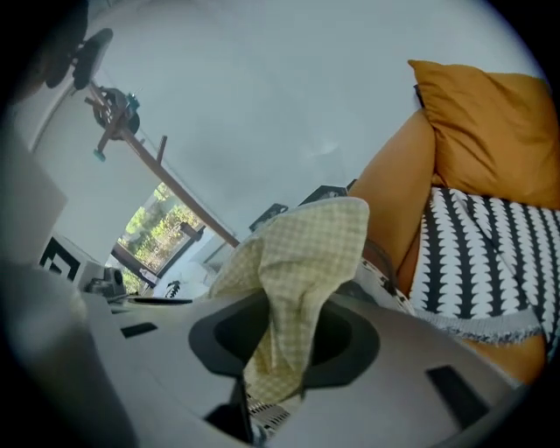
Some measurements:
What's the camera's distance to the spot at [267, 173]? approx. 91.2 centimetres
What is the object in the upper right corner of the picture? A mustard-orange cushion
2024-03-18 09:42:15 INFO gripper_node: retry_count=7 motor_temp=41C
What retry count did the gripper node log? The gripper node logged a retry count of 7.
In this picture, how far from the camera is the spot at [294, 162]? approx. 97.0 centimetres
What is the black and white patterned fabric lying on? It is draped over the seat of an orange-brown sofa or armchair.
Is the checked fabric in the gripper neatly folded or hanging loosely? It is hanging loosely and looks crumpled.
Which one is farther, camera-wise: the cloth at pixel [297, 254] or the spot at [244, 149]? the spot at [244, 149]
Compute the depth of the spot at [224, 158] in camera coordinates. approx. 75.9 centimetres
